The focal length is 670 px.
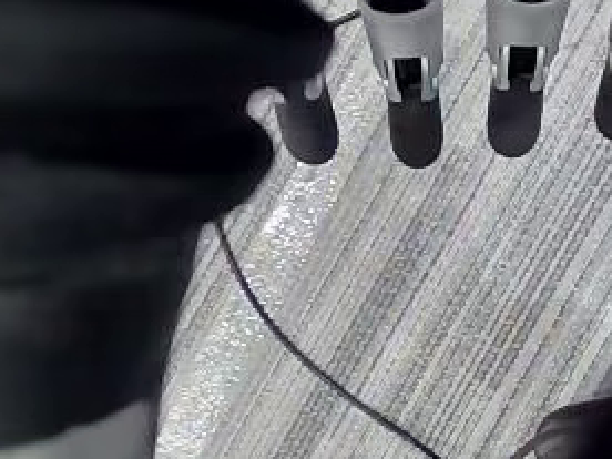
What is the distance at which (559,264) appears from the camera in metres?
0.57

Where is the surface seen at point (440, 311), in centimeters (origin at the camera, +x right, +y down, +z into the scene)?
(12.5, 7.6, 60.6)

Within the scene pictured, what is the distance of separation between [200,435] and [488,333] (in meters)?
0.30

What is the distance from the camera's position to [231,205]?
6.7cm

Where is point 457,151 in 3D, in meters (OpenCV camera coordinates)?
(0.146, -0.074, 0.629)

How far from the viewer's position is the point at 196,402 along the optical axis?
26.96 inches

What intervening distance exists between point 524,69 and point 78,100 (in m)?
0.12

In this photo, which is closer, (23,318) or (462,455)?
(23,318)

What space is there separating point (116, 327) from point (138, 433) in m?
0.01

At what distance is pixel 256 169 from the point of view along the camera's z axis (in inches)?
2.63

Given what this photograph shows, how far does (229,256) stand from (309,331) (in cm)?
11.8

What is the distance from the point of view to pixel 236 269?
69.6 centimetres

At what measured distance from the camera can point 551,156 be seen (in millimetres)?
592

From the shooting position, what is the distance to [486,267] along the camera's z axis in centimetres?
59.7

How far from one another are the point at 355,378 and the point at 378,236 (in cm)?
13.7

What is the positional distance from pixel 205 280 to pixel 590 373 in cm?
38.9

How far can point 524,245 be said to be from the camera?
1.926 feet

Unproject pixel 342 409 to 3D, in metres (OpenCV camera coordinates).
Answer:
(0.035, 0.170, 0.625)

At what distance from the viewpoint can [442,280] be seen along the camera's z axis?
24.06 inches

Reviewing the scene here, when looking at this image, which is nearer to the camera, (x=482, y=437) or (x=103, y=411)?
(x=103, y=411)

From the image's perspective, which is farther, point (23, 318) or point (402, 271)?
point (402, 271)
